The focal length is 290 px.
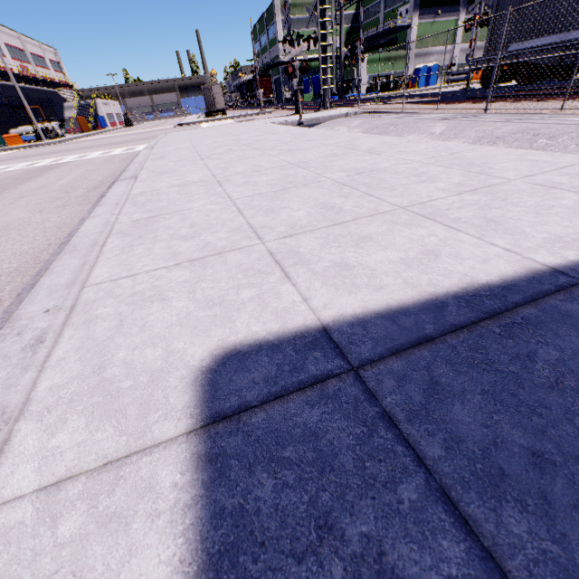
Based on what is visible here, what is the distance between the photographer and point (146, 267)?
6.83 ft

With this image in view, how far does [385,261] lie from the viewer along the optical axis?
69.4 inches

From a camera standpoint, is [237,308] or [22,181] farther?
[22,181]

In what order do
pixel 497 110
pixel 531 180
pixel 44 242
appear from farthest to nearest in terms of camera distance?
pixel 497 110, pixel 44 242, pixel 531 180

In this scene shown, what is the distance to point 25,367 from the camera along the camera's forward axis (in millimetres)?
1297

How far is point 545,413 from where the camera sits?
0.89 metres

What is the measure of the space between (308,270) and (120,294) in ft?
3.85

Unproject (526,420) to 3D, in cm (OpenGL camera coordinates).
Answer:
(72, -40, -88)

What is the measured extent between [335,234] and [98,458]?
1841mm

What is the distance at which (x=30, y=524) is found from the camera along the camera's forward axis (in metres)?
0.80

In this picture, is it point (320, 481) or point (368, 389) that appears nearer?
point (320, 481)

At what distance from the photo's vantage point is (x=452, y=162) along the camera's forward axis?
3598mm

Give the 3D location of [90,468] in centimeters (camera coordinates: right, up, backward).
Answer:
(-62, -56, -91)

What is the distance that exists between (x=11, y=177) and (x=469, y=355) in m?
13.7

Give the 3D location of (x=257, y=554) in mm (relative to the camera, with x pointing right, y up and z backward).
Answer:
(-77, -631, -690)

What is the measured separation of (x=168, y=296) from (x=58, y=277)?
39.0 inches

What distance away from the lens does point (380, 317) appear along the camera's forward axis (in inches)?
52.8

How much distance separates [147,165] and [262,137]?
12.3 feet

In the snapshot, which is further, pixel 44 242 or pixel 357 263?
pixel 44 242

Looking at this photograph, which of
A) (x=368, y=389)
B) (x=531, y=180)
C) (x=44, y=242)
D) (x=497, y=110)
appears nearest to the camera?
(x=368, y=389)

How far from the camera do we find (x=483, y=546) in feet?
2.15

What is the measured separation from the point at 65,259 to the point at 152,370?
68.3 inches

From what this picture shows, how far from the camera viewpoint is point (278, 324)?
1388mm
